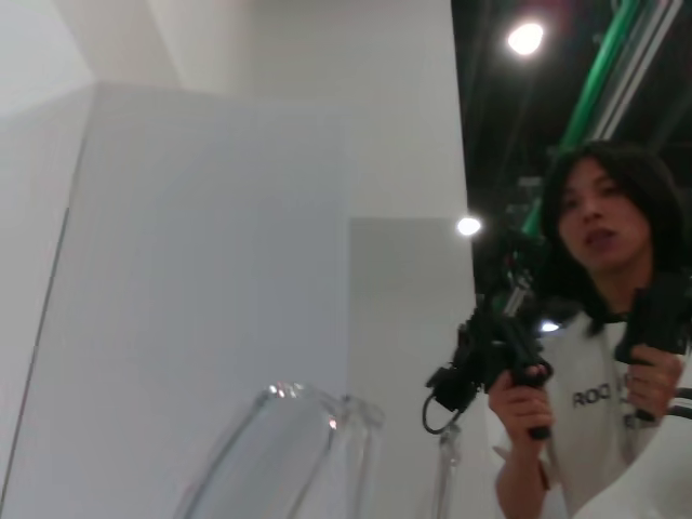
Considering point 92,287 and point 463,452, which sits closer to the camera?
point 92,287

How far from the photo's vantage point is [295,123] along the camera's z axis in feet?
3.364

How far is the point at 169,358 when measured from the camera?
2.771 ft

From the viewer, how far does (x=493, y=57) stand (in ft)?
13.382

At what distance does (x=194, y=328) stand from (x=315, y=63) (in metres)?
1.788

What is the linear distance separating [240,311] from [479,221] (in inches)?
196.15

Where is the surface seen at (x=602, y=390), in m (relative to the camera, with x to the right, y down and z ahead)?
(0.417, 0.203, 1.051)

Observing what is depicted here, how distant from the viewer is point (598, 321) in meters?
1.118

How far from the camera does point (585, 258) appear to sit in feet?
3.637

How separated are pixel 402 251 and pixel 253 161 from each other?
118.1 cm

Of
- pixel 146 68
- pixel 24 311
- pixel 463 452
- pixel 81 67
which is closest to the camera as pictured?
pixel 24 311

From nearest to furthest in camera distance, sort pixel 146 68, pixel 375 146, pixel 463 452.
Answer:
pixel 146 68 → pixel 463 452 → pixel 375 146

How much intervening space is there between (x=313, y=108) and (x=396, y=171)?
121.8 centimetres

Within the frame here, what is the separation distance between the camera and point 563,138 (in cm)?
413.6

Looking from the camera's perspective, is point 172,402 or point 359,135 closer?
point 172,402

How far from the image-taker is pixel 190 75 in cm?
170.2

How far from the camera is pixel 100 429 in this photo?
31.52 inches

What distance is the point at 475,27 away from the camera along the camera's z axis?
3.920 meters

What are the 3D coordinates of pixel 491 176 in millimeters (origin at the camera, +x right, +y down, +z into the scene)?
(1179, -666, 5104)

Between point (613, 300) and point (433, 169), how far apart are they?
119.1 cm

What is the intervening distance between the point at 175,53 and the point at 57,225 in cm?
82.0

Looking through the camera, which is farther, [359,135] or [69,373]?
[359,135]

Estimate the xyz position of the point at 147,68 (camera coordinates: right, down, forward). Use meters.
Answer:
(-0.400, -0.407, 1.388)
